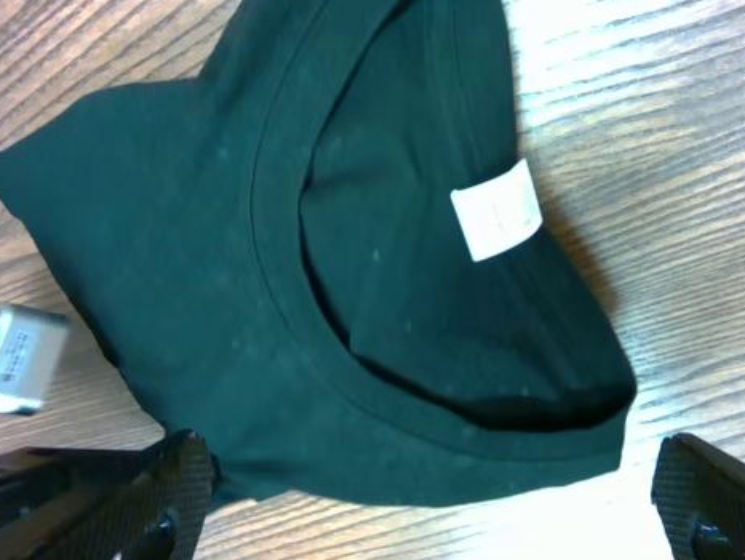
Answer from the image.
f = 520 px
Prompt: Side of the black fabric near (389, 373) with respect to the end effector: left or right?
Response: left

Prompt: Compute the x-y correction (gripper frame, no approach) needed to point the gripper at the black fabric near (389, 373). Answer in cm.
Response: 2.1 cm left, then 7.5 cm down

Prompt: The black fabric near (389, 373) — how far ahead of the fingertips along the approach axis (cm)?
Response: 13.0 cm

